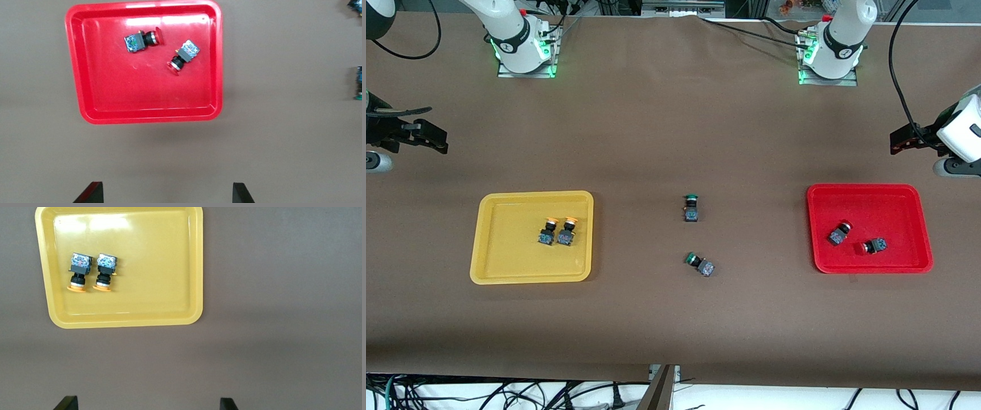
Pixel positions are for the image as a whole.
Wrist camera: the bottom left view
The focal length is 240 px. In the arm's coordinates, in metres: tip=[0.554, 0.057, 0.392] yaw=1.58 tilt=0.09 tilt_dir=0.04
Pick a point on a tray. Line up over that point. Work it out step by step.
Tray: at (153, 257)
Where the gripper would land: (160, 305)
Error right in the picture ≈ -0.014 m
Error up in the picture ≈ 0.108 m
Picture right, in the arm's axes = (cos(yaw), sin(yaw)) = (cos(1.58), sin(1.58)) = (-0.009, 1.000)
Picture up, in the arm's axes = (-sin(yaw), cos(yaw)) = (-1.000, -0.009)
Move = error right × picture right + error up × picture up = -0.014 × (-0.009, 1.000) + 0.108 × (-1.000, -0.009) = (-0.108, -0.015) m
Goal = tip + move = (0.554, 0.057) + (-0.108, -0.015) = (0.446, 0.042) m
Length of the move = √((-0.108)² + (-0.015)²) = 0.109 m
Lined up before the move (within 0.02 m)? 0.109 ≥ 0.02, so no
